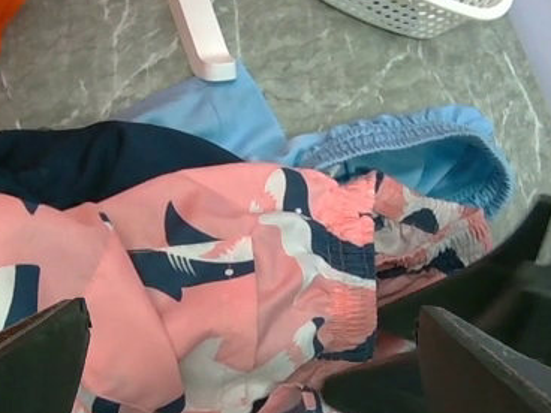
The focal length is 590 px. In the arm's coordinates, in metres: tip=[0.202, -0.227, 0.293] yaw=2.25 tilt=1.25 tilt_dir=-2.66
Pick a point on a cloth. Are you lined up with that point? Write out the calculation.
Cloth: at (247, 334)
Where the gripper would land if it went straight down: (117, 365)
Offset right in the picture ≈ 0.056 m
Offset up in the picture ≈ 0.017 m
Picture right, in the arm's axes = (cos(yaw), sin(yaw)) = (cos(2.25), sin(2.25)) = (-0.628, 0.778)
Picture up, in the arm's axes = (-sin(yaw), cos(yaw)) = (-0.778, -0.628)
Move = offset right · picture right + offset up · picture up = 0.056 · (-0.628, 0.778) + 0.017 · (-0.778, -0.628) = (-0.048, 0.033) m
New position = tip + move = (0.202, -0.227) + (-0.048, 0.033) = (0.154, -0.194) m
Distance to move = √((-0.048)² + 0.033²) = 0.058 m
Lined up (within 0.02 m)? 0.058 ≥ 0.02, so no
